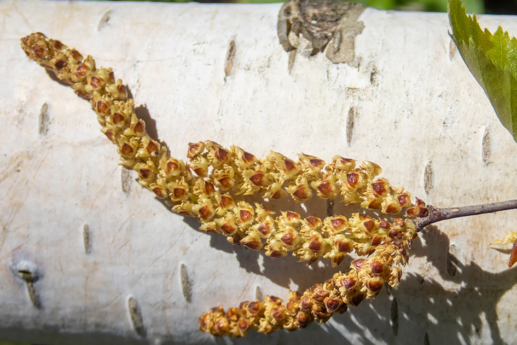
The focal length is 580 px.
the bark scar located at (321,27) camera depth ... 3.2 inches
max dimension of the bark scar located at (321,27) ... 0.5 inches
